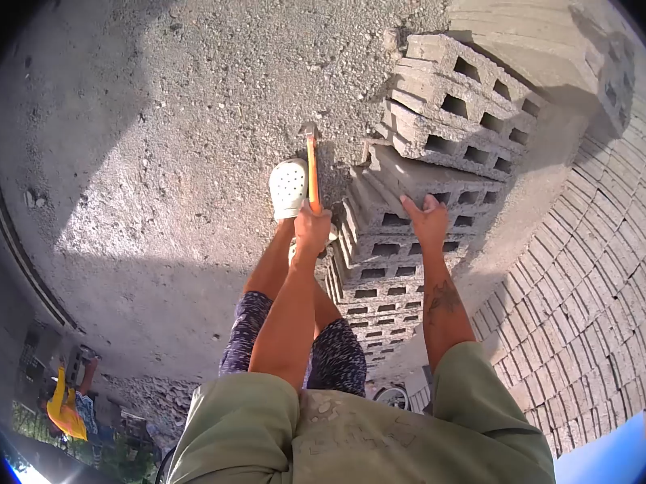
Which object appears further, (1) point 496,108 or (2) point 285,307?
(1) point 496,108

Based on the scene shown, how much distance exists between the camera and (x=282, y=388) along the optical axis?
251 millimetres

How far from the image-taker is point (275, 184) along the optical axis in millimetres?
695

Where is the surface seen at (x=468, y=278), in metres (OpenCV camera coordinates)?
(0.799, 0.189, 1.184)

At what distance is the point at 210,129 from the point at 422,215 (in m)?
0.596

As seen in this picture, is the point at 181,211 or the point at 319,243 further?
the point at 181,211

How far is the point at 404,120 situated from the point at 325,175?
0.307 metres

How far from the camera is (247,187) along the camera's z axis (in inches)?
28.63

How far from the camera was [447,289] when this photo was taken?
0.381 meters

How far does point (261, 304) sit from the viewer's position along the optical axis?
462mm

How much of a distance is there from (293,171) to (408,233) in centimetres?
35.2

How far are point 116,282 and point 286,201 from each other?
40.03 inches

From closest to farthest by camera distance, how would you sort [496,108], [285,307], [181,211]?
[285,307], [496,108], [181,211]

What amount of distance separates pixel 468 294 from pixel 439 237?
3.629 ft

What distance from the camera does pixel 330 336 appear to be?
547mm

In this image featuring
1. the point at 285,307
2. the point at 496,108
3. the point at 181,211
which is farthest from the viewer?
the point at 181,211

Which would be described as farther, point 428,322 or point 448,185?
point 448,185

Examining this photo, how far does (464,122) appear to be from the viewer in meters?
0.441

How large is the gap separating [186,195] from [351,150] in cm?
54.3

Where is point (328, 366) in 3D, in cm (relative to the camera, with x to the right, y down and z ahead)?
(1.2, 27.1, 49.5)

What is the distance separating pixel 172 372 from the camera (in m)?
1.631

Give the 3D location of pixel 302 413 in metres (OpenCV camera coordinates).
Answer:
(-0.028, 0.224, 0.269)

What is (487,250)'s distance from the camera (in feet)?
3.466
